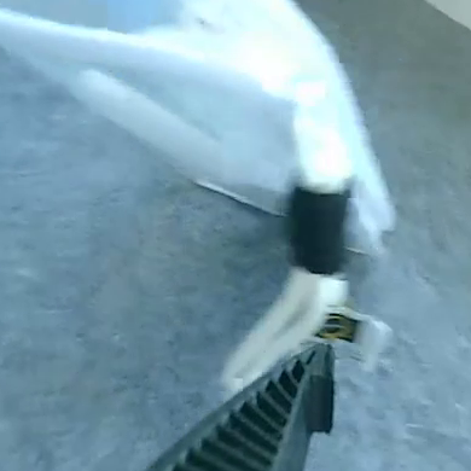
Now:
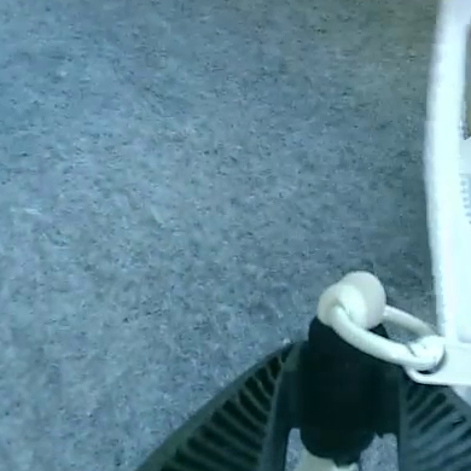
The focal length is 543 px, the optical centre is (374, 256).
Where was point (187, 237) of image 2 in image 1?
[178, 300]
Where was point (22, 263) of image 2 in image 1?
[8, 329]
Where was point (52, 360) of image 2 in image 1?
[35, 436]
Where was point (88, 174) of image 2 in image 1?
[80, 230]
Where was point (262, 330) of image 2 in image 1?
hidden
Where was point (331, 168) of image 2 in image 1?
hidden
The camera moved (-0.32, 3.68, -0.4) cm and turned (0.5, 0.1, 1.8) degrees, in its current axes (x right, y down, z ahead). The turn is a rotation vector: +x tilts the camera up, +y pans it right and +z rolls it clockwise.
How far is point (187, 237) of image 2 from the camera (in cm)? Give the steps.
Match in image 1: (178, 300)
Lens distortion: small
Corrected for the turn = (178, 300) rotated by (-0.5, -0.1, -1.8) degrees = (178, 311)
Shift in y = 311 − 237 = 74 px
Pixels from centre = 311 − 256 = 55 px
Depth = (focal length × move down − pixels from centre × move ahead) ÷ shift = (543 × 3.68 − 55 × (-0.4)) ÷ 74 = (1998.24 − (-22)) ÷ 74 = 2020.24 ÷ 74 = 27.3 cm
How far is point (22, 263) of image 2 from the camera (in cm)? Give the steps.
Match in image 1: (8, 329)
Lens distortion: small
Corrected for the turn = (8, 329) rotated by (-0.5, -0.1, -1.8) degrees = (9, 345)
Shift in y = 345 − 263 = 82 px
Pixels from centre = 345 − 256 = 89 px
Depth = (focal length × move down − pixels from centre × move ahead) ÷ shift = (543 × 3.68 − 89 × (-0.4)) ÷ 82 = (1998.24 − (-35.6)) ÷ 82 = 2033.84 ÷ 82 = 24.8 cm
